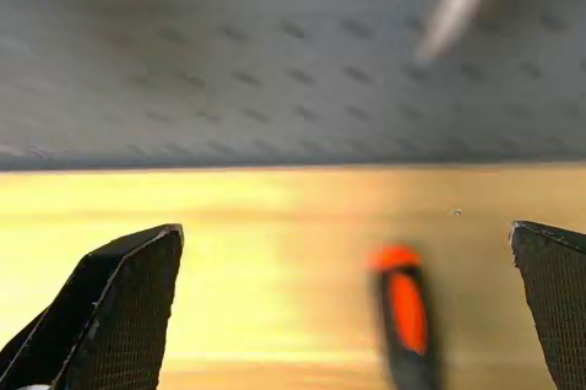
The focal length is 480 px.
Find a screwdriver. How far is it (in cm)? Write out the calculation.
Position in the image: (414, 357)
Edge pixels: (389, 372), (442, 361)
Size in the image = √((442 − 389)² + (372 − 361)²) = 54 px
Actual size ≈ 2.3 cm
Depth = focal length × actual size ÷ size in the image = 480 × 2.3 ÷ 54 = 20.4 cm
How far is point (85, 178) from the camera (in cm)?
29.4
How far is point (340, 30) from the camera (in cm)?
19.8
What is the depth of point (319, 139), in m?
0.270
